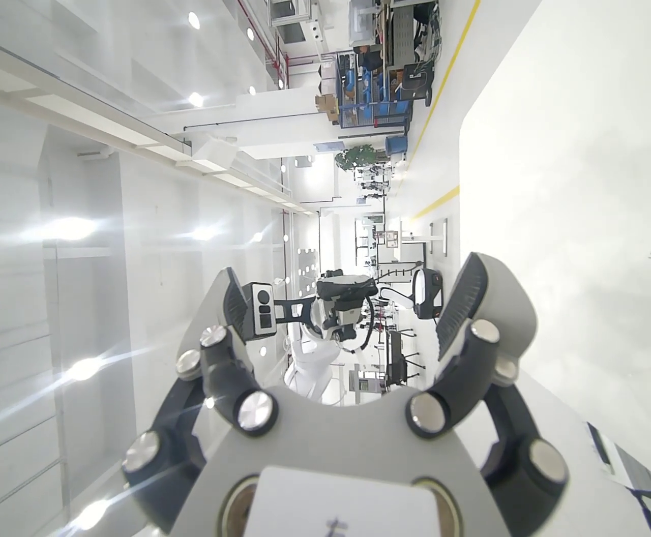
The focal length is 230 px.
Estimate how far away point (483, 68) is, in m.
1.868
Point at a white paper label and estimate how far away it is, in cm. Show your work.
Pixel: (295, 502)
Opposite edges: (254, 501), (435, 501)
Size in pixels = 435 - 254 = 181 px
Physical size ≈ 3.5 cm
Distance from the camera = focal length * physical size / size in pixels = 230 * 3.5 / 181 = 4.4 cm
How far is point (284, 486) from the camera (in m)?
0.045
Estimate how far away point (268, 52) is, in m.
5.875
